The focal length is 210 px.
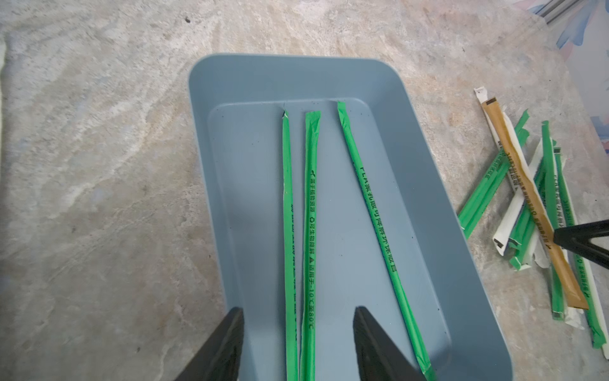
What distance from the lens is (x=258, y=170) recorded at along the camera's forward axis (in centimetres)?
17.1

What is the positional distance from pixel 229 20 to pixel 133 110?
0.12 m

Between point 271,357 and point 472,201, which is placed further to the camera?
point 472,201

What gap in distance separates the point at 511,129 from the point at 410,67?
0.15m

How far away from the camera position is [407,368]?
62 mm

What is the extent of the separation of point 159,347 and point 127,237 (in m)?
0.07

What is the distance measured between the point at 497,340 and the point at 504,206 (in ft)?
0.55

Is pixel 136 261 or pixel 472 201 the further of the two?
pixel 472 201

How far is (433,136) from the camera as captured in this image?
0.827 feet

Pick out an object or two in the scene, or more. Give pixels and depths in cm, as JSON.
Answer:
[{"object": "storage box", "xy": [330, 79], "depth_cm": 19.2}]

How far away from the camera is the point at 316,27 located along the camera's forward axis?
0.24 m

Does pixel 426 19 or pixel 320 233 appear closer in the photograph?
pixel 320 233

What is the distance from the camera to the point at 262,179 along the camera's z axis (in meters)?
0.17

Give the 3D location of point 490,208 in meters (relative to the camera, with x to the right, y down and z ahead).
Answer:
(0.221, 0.017, 0.249)

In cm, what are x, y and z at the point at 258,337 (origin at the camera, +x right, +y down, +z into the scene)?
(-2.8, 9.0, 14.1)

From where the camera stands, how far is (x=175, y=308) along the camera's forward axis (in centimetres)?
13.7

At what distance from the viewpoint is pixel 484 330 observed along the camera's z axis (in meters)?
0.17

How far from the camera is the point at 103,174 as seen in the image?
145 millimetres
